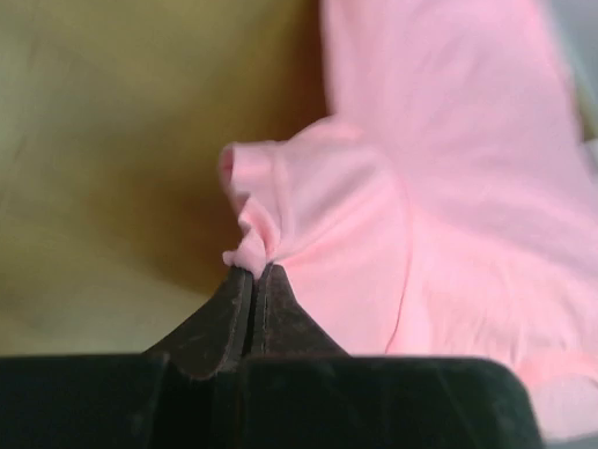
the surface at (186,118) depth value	29.9 centimeters
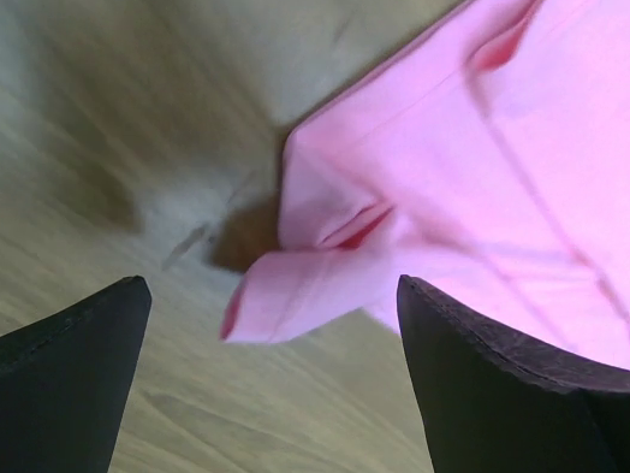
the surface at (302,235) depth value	17.7 centimeters
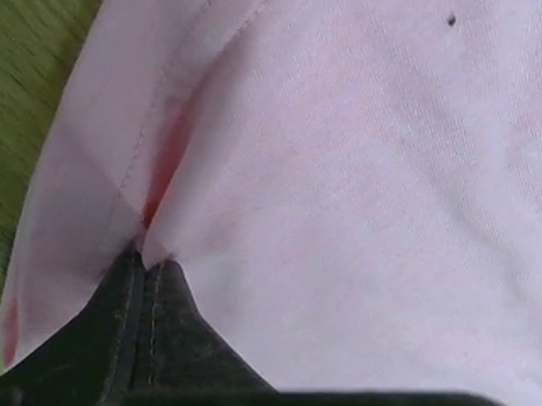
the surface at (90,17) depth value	11.6 centimeters
